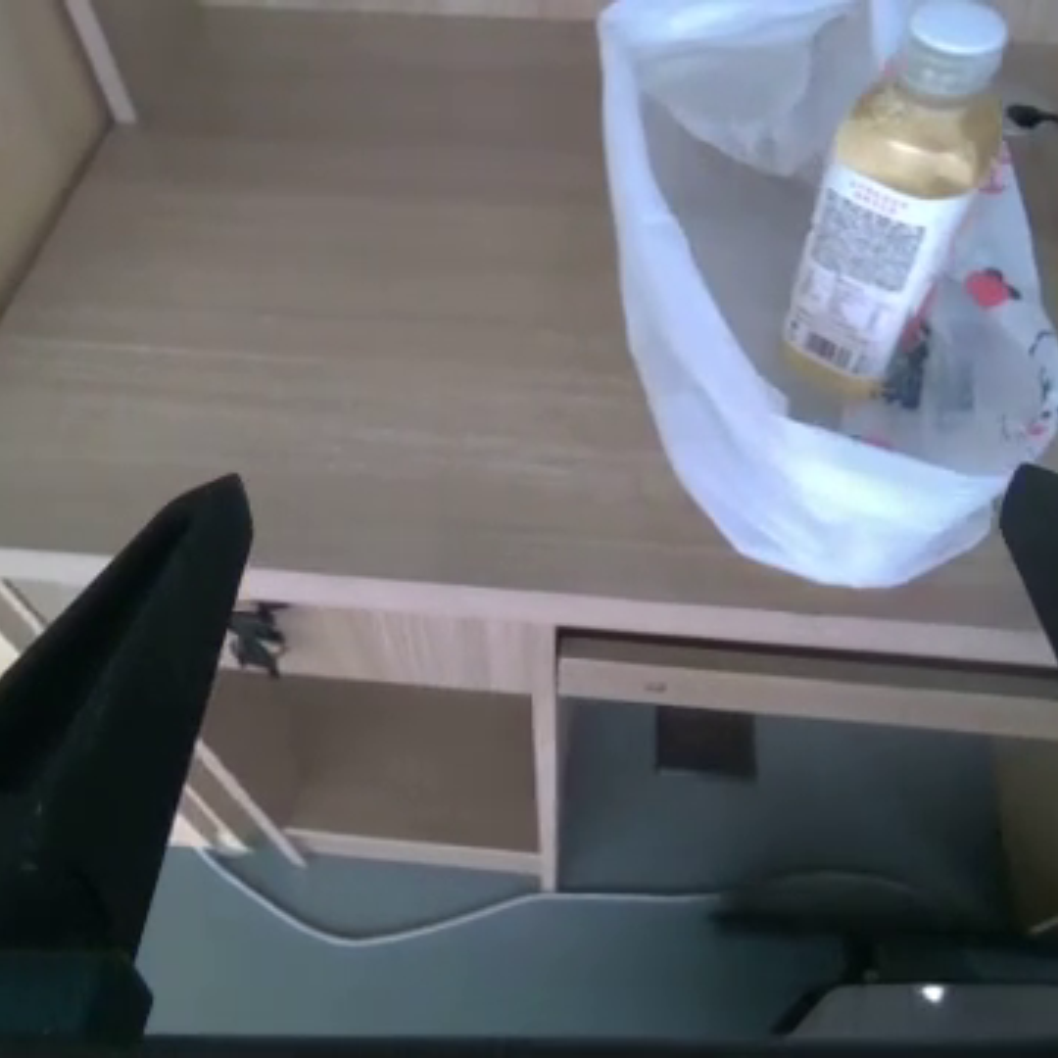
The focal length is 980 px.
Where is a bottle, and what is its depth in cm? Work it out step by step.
Location: (921, 133)
Edges: (830, 161), (960, 224)
Apparent size = sqrt((960 - 830)^2 + (224 - 161)^2) = 144 px
Actual size ≈ 6.1 cm
Depth = focal length * actual size / apparent size = 980 * 6.1 / 144 = 41.5 cm
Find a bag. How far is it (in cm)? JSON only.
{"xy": [739, 74], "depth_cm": 54.5}
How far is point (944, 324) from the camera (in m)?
0.497
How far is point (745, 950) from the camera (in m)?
1.033
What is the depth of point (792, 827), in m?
1.103
